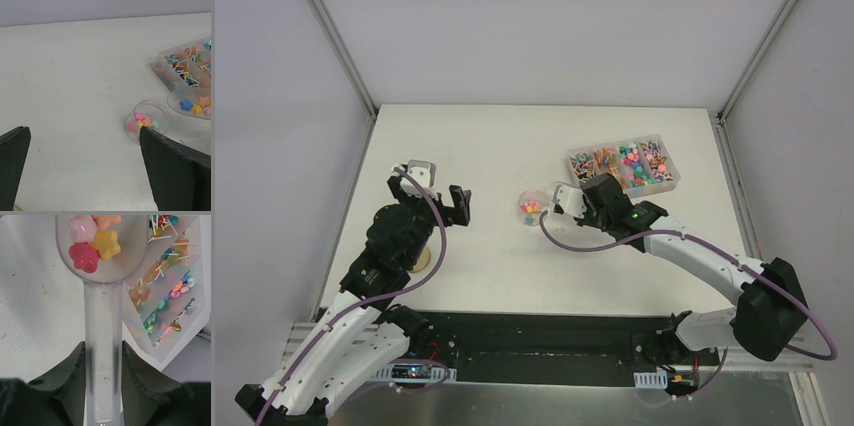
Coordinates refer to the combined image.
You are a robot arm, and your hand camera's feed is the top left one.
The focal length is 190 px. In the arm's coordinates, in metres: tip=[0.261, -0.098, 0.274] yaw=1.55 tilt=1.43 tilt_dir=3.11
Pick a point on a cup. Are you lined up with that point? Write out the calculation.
Cup: at (160, 116)
Going straight down, the gripper lands at: (74, 186)
Offset right in the image ≈ 0.202 m
Offset up in the image ≈ 0.163 m
Image right, in the arm's axes = (cos(yaw), sin(yaw)) = (cos(1.55), sin(1.55)) = (0.021, 1.000)
Image up, in the arm's axes = (-sin(yaw), cos(yaw)) = (-1.000, 0.021)
Move = offset right × image right + offset up × image up = 0.202 × (0.021, 1.000) + 0.163 × (-1.000, 0.021) = (-0.159, 0.205) m
New position = tip + move = (0.261, -0.098) + (-0.159, 0.205) = (0.102, 0.107) m
Distance to move = √((-0.159)² + 0.205²) = 0.259 m
Lined up (within 0.02 m)? 0.259 ≥ 0.02, so no
